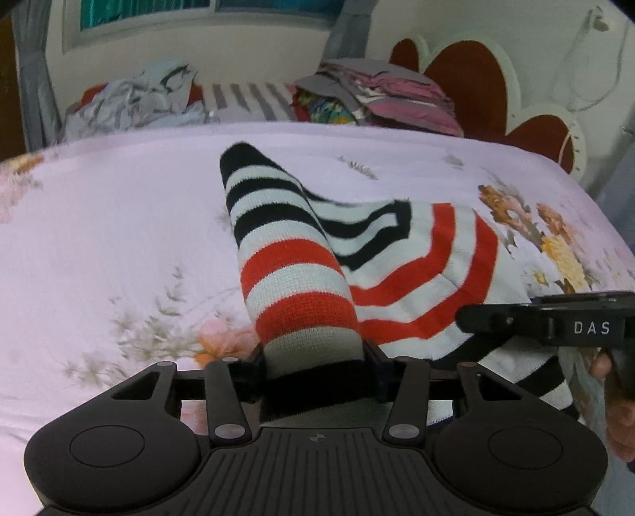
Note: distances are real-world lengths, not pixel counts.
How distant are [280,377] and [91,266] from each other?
0.22 meters

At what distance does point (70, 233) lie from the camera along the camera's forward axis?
0.755ft

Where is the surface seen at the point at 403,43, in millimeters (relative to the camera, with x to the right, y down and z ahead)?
(537, -1462, 1404)

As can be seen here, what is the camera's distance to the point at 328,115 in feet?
3.42

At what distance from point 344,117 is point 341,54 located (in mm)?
915

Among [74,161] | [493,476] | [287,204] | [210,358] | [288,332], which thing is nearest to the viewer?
[493,476]

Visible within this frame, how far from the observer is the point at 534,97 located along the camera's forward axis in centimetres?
82.1

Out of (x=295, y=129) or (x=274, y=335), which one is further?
(x=295, y=129)

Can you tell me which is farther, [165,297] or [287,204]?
[165,297]

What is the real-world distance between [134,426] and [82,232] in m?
0.28

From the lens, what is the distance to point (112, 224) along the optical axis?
0.25m

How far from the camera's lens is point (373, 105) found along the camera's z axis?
873 mm

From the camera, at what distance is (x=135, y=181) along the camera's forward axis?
29.5 cm

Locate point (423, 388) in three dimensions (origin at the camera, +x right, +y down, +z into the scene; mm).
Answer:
(31, 33, 78)

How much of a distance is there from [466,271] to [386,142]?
353 mm

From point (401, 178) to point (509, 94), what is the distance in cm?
108.3

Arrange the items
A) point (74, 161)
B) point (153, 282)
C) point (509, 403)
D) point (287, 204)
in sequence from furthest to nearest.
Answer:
point (74, 161)
point (153, 282)
point (287, 204)
point (509, 403)

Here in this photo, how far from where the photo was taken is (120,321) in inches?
7.78

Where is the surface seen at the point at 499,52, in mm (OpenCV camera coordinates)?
(817, -996, 862)

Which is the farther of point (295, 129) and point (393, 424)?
point (295, 129)

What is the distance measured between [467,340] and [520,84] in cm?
135.7

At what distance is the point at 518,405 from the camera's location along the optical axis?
62 mm

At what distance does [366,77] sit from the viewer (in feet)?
3.05
